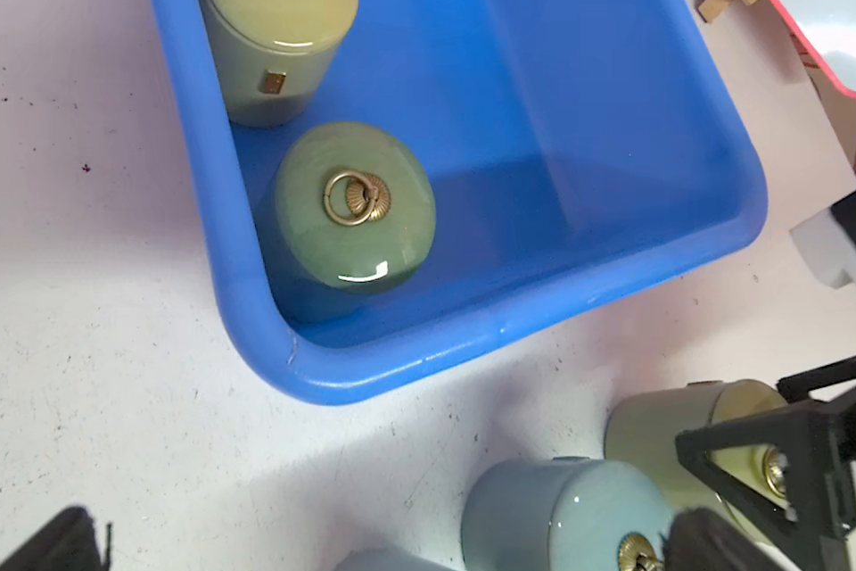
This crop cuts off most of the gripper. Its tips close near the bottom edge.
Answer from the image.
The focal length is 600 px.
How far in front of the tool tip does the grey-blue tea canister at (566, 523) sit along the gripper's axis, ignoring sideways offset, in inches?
Approx. 4.6 inches
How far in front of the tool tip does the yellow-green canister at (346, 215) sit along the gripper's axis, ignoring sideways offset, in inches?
Approx. 6.7 inches
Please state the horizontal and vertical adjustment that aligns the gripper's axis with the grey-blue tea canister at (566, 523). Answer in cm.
Right by 8.3 centimetres and down by 15.3 centimetres
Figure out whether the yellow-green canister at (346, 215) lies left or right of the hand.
Left
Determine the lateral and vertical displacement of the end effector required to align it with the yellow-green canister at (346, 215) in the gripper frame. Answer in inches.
Left by 0.6 inches and down by 1.4 inches
